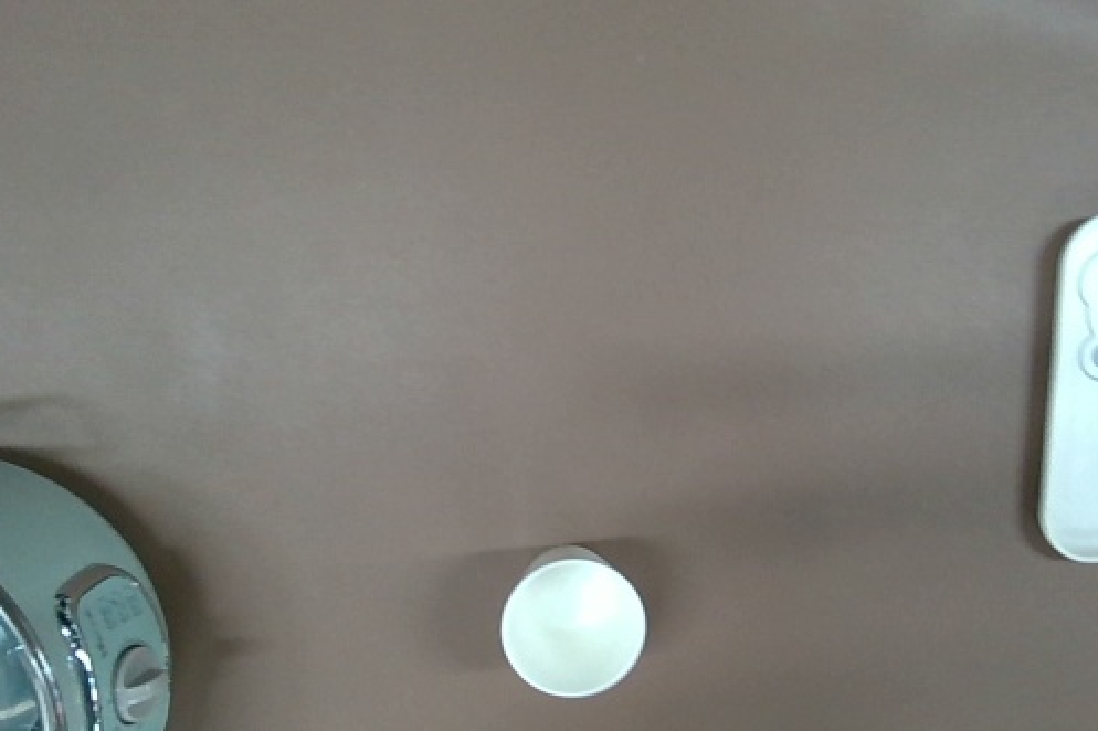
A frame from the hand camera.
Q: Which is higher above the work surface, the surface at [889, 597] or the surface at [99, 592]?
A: The surface at [99, 592]
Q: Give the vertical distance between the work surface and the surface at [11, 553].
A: 10.7 cm
